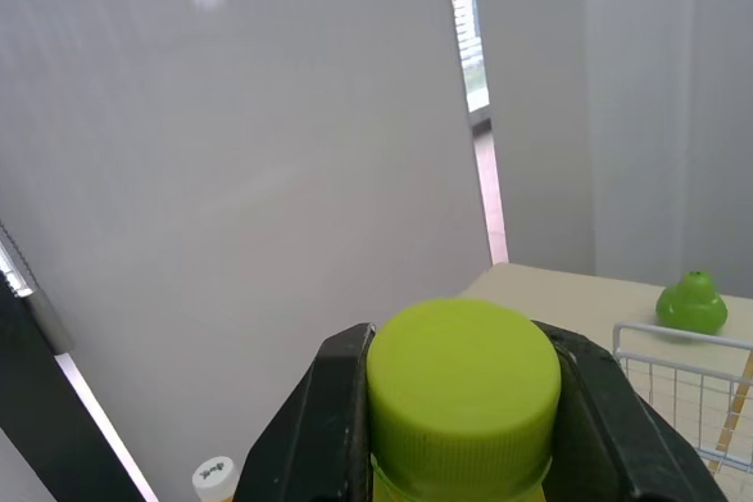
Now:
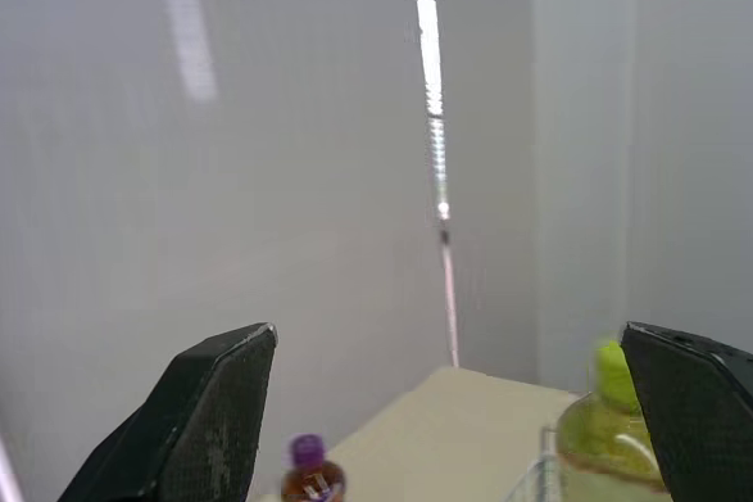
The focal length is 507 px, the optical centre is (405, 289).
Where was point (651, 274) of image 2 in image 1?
[718, 149]
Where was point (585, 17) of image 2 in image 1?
out of view
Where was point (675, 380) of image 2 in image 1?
on the gripper
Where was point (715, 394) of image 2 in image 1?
on the gripper
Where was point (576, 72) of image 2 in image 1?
out of view
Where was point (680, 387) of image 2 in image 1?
on the gripper
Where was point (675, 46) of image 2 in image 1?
out of view
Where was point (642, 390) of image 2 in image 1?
on the gripper
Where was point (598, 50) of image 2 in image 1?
out of view
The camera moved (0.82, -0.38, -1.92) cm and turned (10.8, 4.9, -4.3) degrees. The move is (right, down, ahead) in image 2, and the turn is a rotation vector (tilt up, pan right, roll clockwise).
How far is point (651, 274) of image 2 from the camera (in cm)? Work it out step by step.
In image 1: (718, 149)
Lens distortion: small
Corrected for the turn = (718, 149) rotated by (-10.8, -4.9, 4.3) degrees = (659, 272)
Disparity in x = 659 - 651 = 8 px, too small to triangulate
Estimated depth ~ 86.5 cm
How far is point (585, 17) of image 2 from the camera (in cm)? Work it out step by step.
In image 1: out of view, so can't triangulate
Estimated depth ~ 80.8 cm
